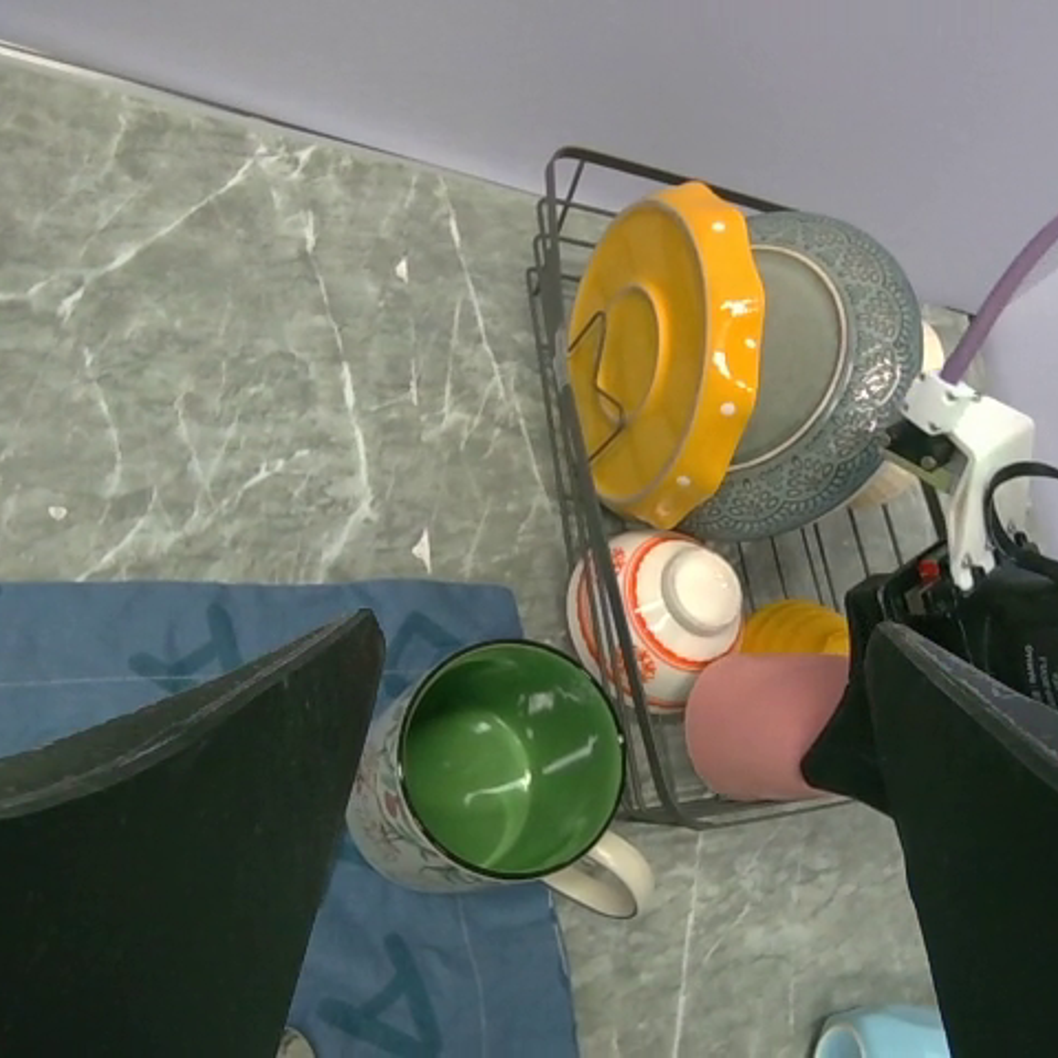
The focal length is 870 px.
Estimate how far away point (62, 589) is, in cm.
39.7
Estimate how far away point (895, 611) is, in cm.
31.8
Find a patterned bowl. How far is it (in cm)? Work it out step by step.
Location: (843, 331)
Edges: (781, 533), (850, 225)
Size in the image = sqrt((850 - 781)^2 + (533 - 225)^2) = 316 px
Real size ≈ 18.5 cm
Distance from the camera = focal length * real size / size in the image = 870 * 18.5 / 316 = 50.9 cm
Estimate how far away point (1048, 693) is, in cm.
30.2
